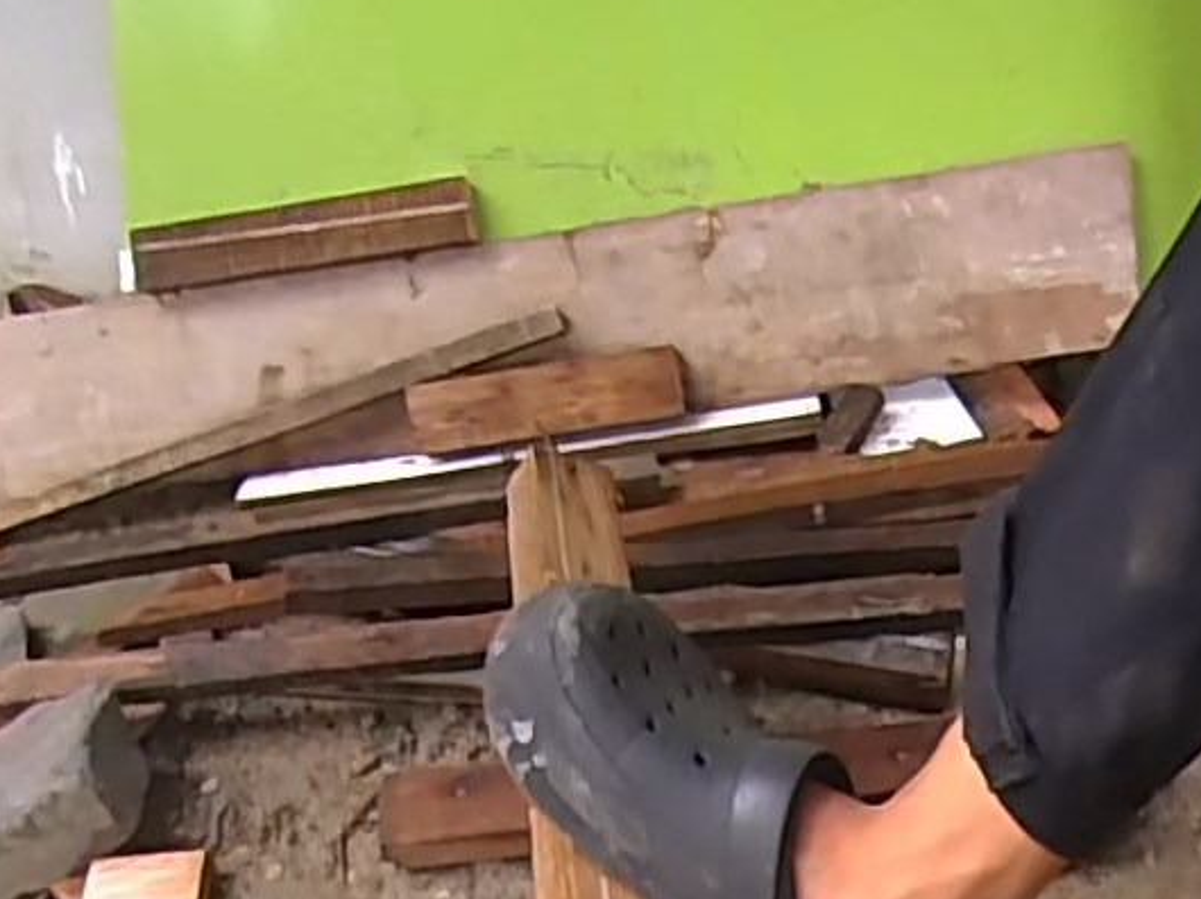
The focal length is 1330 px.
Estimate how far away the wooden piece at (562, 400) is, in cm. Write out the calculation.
Edge pixels: (408, 419), (685, 377)
Physical size: about 23.9 cm
Size in the image = sqrt((685 - 408)^2 + (419 - 377)^2) = 280 px
Depth = focal length * physical size / size in the image = 1330 * 23.9 / 280 = 113.5 cm
